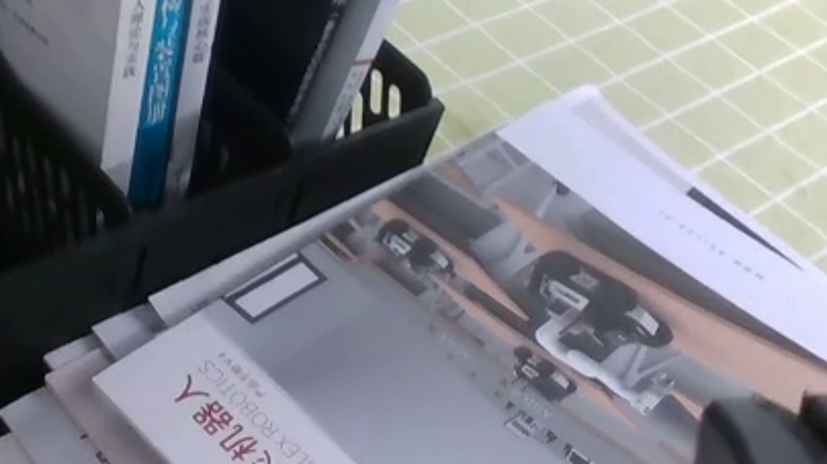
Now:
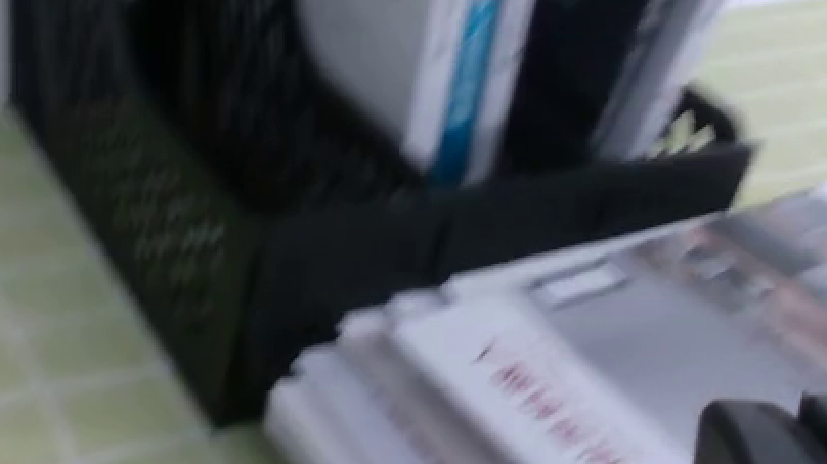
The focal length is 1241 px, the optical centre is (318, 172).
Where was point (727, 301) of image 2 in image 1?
[411, 285]
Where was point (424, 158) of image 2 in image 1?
[124, 171]
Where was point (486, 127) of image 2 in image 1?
[184, 117]
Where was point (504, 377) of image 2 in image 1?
[204, 416]
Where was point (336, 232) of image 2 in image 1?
[30, 288]
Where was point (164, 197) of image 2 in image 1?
out of view
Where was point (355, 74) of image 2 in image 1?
[42, 79]
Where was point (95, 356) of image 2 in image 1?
out of view
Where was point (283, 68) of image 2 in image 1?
out of view
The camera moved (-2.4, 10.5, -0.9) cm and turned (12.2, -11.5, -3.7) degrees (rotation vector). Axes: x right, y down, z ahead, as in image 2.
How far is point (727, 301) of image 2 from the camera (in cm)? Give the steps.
In image 1: (411, 285)
Lens distortion: small
With the camera's turn undone = (411, 285) rotated by (-12.2, 11.5, 3.7) degrees = (663, 586)
Disparity in y = 586 − 301 = 285 px
Pixels from centre = 586 − 172 = 414 px
Depth = (focal length × move down − pixels from centre × move ahead) ÷ disparity = (1241 × 10.5 − 414 × (-0.9)) ÷ 285 = (13030.5 − (-372.6)) ÷ 285 = 13403.1 ÷ 285 = 47.0 cm
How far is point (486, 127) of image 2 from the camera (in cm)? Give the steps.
In image 1: (184, 117)
Lens distortion: small
With the camera's turn undone = (184, 117) rotated by (-12.2, 11.5, 3.7) degrees = (430, 383)
Disparity in y = 383 − 127 = 256 px
Pixels from centre = 383 − 172 = 211 px
Depth = (focal length × move down − pixels from centre × move ahead) ÷ disparity = (1241 × 10.5 − 211 × (-0.9)) ÷ 256 = (13030.5 − (-189.9)) ÷ 256 = 13220.4 ÷ 256 = 51.6 cm
